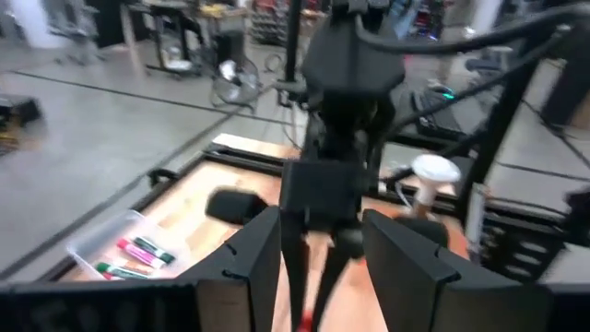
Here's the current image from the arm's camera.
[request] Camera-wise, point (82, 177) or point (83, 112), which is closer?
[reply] Point (82, 177)
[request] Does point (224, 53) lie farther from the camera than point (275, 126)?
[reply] Yes
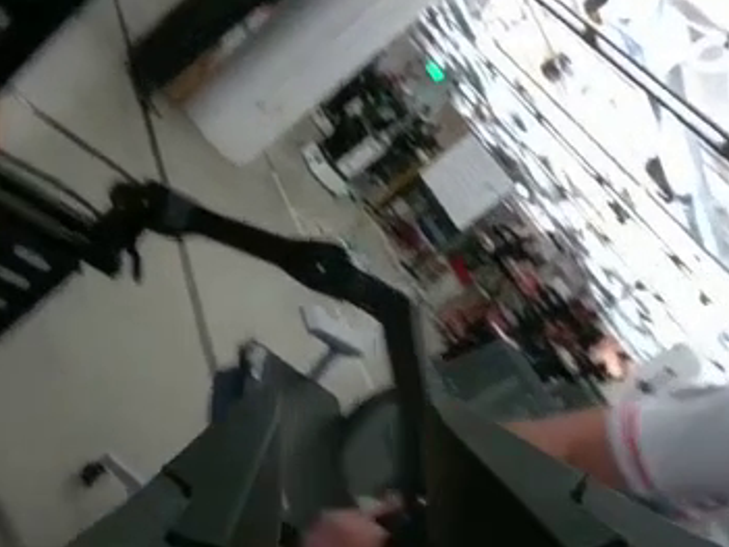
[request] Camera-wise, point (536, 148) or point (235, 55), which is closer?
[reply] Point (235, 55)
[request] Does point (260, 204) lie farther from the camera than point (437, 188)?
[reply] No
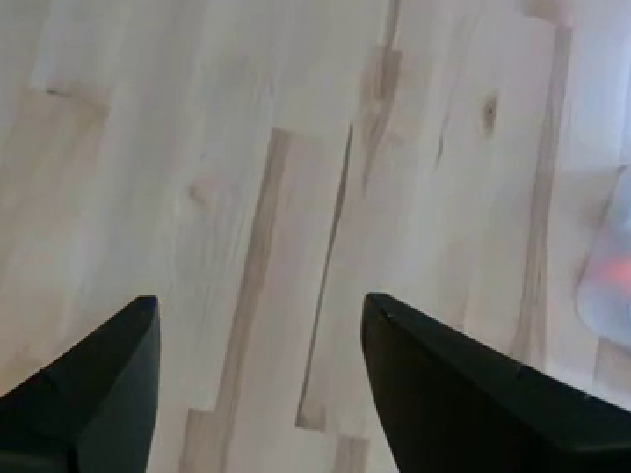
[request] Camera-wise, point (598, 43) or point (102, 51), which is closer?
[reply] Point (102, 51)
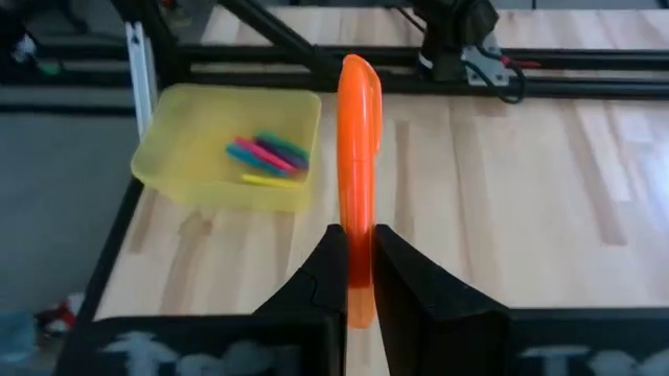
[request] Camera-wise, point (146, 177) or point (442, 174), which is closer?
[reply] Point (146, 177)
